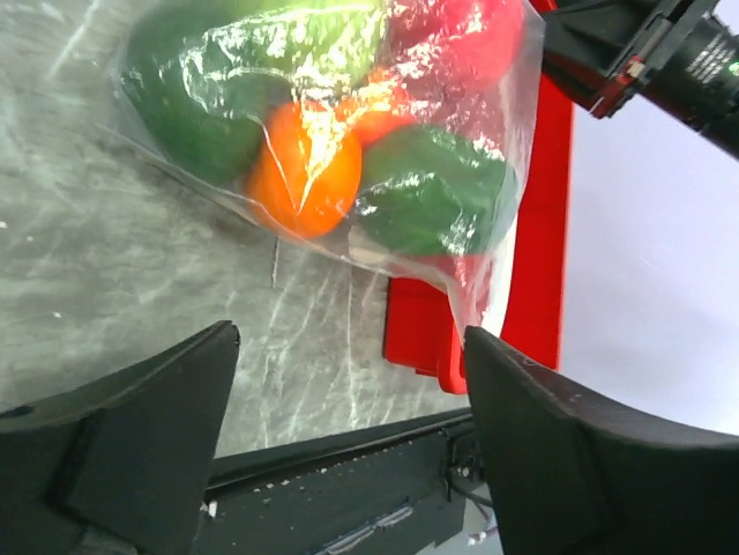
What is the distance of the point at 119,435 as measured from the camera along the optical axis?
0.080 meters

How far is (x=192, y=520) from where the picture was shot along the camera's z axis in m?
0.115

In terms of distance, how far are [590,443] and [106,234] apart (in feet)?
0.753

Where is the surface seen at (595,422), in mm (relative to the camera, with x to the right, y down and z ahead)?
(37, 23, 74)

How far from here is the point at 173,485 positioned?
10.3cm

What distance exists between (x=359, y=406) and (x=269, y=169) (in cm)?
24.2

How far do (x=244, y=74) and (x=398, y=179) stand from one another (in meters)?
0.082

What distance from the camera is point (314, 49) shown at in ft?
0.622

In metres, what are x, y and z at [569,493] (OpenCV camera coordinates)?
(0.033, 0.034, 0.073)

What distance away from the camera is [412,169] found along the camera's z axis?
21.9cm

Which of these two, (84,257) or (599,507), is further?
(84,257)

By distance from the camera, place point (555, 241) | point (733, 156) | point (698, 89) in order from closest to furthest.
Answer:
point (698, 89) → point (733, 156) → point (555, 241)

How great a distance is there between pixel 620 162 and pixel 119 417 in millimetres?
869

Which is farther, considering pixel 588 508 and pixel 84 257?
pixel 84 257

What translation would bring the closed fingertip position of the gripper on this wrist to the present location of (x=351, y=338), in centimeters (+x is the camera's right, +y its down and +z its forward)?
(-0.7, 2.9, 21.9)

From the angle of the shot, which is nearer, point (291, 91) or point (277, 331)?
point (291, 91)

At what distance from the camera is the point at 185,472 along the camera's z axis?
10.9 cm

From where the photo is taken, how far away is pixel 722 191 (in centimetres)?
67.9

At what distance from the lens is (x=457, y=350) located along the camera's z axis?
0.345m

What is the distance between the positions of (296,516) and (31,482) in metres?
0.299

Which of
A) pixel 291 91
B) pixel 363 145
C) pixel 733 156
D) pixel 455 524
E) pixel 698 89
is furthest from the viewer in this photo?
pixel 455 524

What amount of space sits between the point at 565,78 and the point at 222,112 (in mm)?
271

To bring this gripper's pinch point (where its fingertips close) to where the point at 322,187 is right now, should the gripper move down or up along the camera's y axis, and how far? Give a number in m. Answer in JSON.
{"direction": "up", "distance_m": 0.059}

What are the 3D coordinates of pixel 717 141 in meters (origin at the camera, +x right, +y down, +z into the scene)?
(0.247, -0.098, 0.316)

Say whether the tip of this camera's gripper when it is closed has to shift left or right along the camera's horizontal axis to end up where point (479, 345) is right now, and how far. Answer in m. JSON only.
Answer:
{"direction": "right", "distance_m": 0.039}

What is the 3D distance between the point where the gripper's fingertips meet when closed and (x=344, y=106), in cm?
10.9

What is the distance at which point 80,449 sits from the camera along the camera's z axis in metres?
0.070
